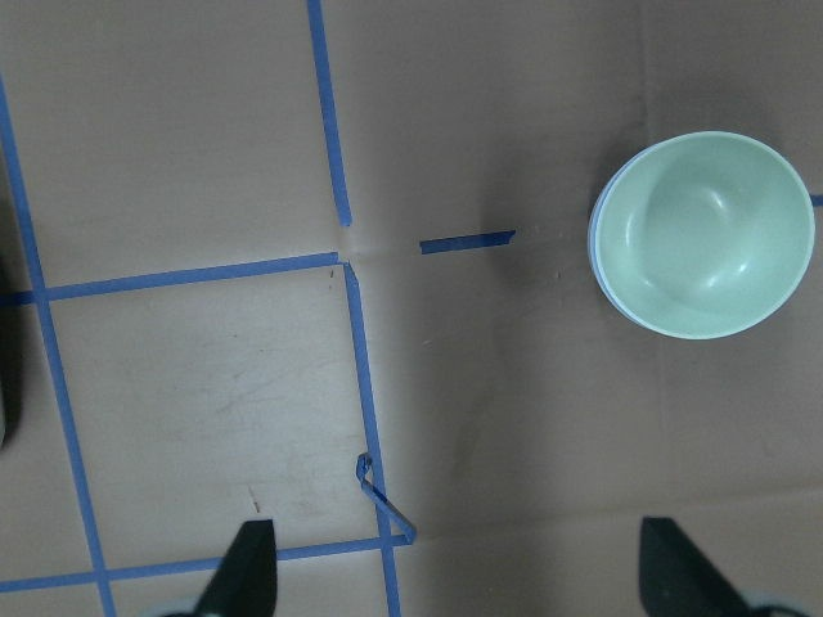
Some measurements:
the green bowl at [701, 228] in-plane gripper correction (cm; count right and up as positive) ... (20.4, 8.9)
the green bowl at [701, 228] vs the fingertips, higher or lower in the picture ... higher
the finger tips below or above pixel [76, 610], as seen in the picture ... above
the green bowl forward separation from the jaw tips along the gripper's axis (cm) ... 29.9
